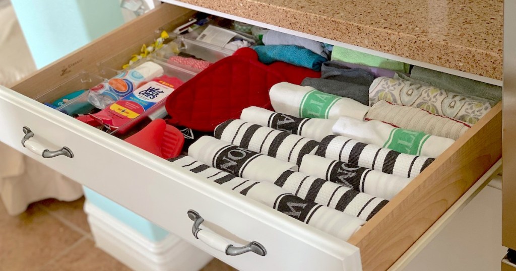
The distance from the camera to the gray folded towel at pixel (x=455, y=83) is 1.46m.
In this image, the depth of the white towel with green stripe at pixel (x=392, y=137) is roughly 1.35m.
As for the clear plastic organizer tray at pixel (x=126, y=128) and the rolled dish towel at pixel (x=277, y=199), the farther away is the clear plastic organizer tray.
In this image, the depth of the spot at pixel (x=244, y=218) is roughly 1.18m.
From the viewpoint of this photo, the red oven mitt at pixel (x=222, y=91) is 1.61m away.
